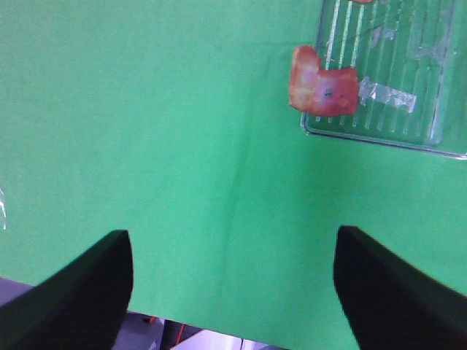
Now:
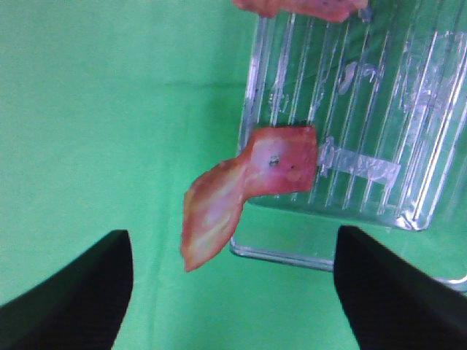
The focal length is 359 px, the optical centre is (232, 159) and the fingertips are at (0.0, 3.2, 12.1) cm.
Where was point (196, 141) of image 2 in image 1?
[273, 81]
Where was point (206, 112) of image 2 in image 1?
[281, 62]
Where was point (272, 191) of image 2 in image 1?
[327, 114]
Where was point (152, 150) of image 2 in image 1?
[241, 89]
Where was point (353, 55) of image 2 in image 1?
[378, 24]
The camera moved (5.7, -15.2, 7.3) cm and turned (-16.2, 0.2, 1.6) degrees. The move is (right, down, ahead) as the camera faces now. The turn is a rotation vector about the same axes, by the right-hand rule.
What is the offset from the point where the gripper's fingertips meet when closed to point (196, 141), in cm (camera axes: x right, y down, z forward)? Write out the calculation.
Same point in image 1: (273, 81)
Lens distortion: small
Corrected for the turn = (273, 81) rotated by (16.2, -0.2, -1.6) degrees = (272, -37)
Shift in y = -37 - 141 = -178 px
Pixels from centre = -37 - 159 = -196 px
Depth = (focal length · move down - pixels from centre · move ahead) / shift = (359 · (-15.2) - (-196) · 7.3) / (-178) = (-5456.8 - (-1430.8)) / (-178) = -4026 / (-178) = 22.6 cm
Right of the camera = (x - centre x) · depth / focal length = (196 - 232) · 22.6 / 359 = -2.3 cm
Down from the camera = (y - centre y) · depth / focal length = (141 - 159) · 22.6 / 359 = -1.1 cm
Offset = (right, down, depth) - fingertips = (-2.3, -1.1, 22.6) - (0.0, 3.2, 12.1) = (-2.3, -4.3, 10.5) cm
Is that point where the fingertips would close? no
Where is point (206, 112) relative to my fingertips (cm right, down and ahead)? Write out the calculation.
Same point in image 1: (281, 62)
Lens distortion: small
Corrected for the turn = (281, 62) rotated by (16.2, -0.2, -1.6) degrees = (281, -61)
Shift in y = -61 - 112 = -173 px
Pixels from centre = -61 - 159 = -220 px
Depth = (focal length · move down - pixels from centre · move ahead) / shift = (359 · (-15.2) - (-220) · 7.3) / (-173) = (-5456.8 - (-1606)) / (-173) = -3850.8 / (-173) = 22.3 cm
Right of the camera = (x - centre x) · depth / focal length = (206 - 232) · 22.3 / 359 = -1.6 cm
Down from the camera = (y - centre y) · depth / focal length = (112 - 159) · 22.3 / 359 = -2.9 cm
Offset = (right, down, depth) - fingertips = (-1.6, -2.9, 22.3) - (0.0, 3.2, 12.1) = (-1.6, -6.1, 10.2) cm
Is that point where the fingertips would close? no
